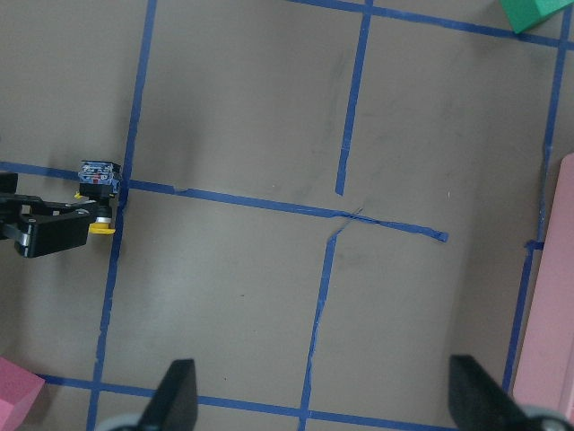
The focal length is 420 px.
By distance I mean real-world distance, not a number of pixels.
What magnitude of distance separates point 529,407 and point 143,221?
478 mm

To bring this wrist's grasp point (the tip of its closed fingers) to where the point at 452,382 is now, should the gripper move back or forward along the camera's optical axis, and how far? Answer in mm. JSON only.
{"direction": "back", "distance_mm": 18}

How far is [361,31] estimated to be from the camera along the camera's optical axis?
47.4 cm

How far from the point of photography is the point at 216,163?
475mm

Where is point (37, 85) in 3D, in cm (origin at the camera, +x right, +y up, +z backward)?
(-28.1, 14.7, -46.4)

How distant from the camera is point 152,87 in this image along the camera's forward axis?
46.8 centimetres

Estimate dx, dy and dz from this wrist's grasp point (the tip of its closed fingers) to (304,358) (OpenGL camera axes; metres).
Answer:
(0.007, -0.109, -0.329)

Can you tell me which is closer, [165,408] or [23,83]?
[165,408]

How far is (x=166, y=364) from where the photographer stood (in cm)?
48.3

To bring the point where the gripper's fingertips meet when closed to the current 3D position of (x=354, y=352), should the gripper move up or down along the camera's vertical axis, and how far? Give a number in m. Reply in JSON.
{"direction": "down", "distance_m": 0.102}

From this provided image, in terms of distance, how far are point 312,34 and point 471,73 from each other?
18.9cm

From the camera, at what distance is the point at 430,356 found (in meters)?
0.494

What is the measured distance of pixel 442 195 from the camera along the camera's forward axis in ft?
1.595

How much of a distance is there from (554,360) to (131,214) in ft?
1.586

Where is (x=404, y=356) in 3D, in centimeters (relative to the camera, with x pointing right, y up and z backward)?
(13.7, -16.5, -49.3)

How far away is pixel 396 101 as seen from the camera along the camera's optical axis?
0.479 m

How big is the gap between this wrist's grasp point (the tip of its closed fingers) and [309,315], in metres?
0.332

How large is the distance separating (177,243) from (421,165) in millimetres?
297

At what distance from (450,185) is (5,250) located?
516 millimetres

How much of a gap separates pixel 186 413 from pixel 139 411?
414mm

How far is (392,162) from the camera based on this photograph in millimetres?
482

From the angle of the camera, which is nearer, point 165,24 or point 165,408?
point 165,408

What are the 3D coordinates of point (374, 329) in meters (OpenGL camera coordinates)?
(0.102, -0.133, -0.491)

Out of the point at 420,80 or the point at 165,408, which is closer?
the point at 165,408

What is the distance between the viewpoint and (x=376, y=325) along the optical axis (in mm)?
491
